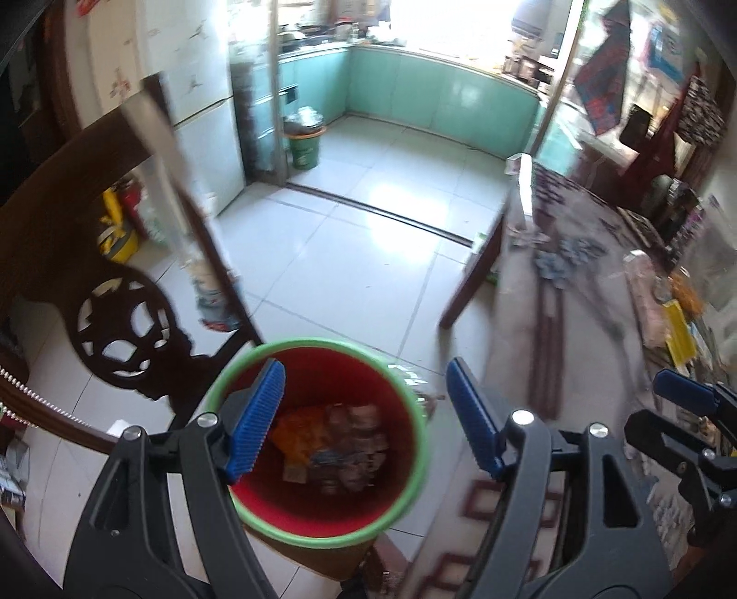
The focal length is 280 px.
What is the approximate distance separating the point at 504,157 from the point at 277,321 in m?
2.37

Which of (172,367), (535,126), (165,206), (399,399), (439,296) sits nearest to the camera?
(399,399)

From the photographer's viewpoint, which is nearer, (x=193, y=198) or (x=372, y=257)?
(x=193, y=198)

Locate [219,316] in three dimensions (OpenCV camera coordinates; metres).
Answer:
(-0.275, 0.052, 0.482)

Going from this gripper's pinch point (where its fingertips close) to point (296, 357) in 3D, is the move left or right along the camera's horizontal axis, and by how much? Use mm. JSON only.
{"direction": "left", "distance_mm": 85}

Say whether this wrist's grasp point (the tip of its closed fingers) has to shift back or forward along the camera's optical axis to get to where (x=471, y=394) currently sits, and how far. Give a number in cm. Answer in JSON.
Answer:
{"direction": "back", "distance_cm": 4.2}

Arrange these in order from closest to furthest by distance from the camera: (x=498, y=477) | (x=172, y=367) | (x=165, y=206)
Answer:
1. (x=498, y=477)
2. (x=165, y=206)
3. (x=172, y=367)

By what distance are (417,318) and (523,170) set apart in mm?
746

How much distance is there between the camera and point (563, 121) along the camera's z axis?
76.5cm

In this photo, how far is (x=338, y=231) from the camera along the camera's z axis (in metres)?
1.39

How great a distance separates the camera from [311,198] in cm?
153.7

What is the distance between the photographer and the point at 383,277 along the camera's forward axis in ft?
4.08

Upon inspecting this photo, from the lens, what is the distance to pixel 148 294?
29.8 cm

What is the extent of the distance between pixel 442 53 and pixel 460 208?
5.390 ft

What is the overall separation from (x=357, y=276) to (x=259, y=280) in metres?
0.43

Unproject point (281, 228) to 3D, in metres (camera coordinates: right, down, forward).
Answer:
(-0.429, -0.307, 1.376)

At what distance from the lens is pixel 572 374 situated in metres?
0.24

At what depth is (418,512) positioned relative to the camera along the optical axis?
67.8 centimetres

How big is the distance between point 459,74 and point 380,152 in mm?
1012

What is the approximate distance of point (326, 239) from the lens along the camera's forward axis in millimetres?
1352

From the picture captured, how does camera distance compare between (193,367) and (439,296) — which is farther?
(439,296)

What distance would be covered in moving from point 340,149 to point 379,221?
2.895 ft

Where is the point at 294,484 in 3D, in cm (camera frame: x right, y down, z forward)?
(-11.4, 30.9, 36.0)

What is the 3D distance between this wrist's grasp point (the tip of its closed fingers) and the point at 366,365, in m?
0.20

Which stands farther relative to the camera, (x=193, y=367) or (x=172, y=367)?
(x=193, y=367)

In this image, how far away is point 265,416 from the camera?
0.296 ft

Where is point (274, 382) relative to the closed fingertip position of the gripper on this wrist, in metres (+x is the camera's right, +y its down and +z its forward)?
(-0.036, 0.002, -0.027)
